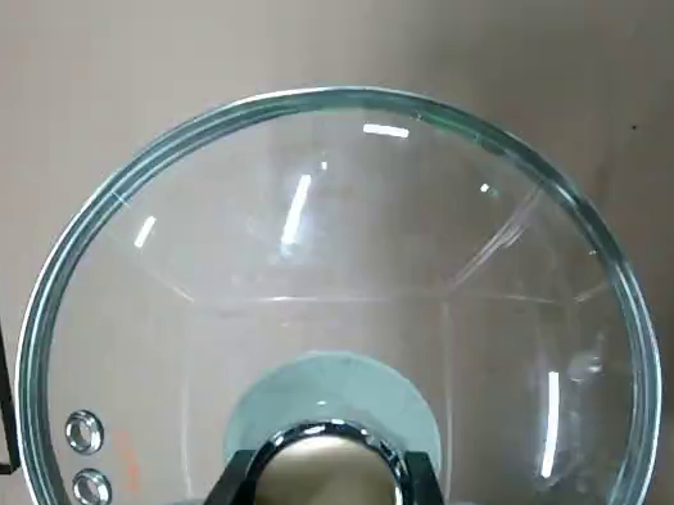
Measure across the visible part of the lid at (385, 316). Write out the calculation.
Actual size: about 22.5 cm
Endpoints: (30, 302), (651, 328)
Size in the image = sqrt((651 - 30)^2 + (328 - 302)^2) = 622 px
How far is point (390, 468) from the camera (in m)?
0.131
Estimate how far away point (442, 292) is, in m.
0.359
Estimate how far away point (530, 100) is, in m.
0.391
